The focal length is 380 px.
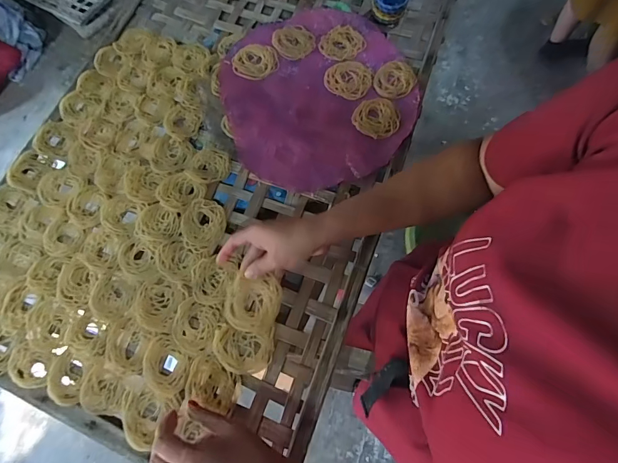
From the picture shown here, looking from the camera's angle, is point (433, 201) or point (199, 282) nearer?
point (433, 201)

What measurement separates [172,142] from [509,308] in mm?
553

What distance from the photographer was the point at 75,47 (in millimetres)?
1999

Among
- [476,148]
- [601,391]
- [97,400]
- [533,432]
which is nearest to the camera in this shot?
[601,391]

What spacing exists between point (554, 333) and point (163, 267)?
0.48 metres

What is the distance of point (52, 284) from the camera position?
1.844ft

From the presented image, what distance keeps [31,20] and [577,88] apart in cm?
253.0

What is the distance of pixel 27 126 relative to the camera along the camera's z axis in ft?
6.08

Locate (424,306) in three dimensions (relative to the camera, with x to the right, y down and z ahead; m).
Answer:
(0.124, 0.078, 0.407)

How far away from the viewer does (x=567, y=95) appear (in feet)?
1.03

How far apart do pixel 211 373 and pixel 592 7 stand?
1.62 m

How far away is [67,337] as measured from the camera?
535 millimetres

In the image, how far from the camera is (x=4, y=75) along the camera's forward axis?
183.7cm

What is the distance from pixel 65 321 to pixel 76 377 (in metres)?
0.08

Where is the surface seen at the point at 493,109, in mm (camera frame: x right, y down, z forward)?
(832, -553, 1637)

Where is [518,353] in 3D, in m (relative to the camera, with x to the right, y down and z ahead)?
(0.138, 0.079, 0.253)

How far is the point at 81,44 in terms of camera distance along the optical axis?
6.593ft

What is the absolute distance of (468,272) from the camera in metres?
0.30

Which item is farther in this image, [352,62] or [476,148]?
[352,62]

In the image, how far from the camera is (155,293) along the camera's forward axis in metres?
0.54

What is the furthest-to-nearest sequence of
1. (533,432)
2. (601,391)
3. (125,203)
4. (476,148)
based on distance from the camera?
1. (125,203)
2. (476,148)
3. (533,432)
4. (601,391)

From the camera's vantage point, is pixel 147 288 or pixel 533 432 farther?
pixel 147 288

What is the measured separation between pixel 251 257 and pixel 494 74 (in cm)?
165.7
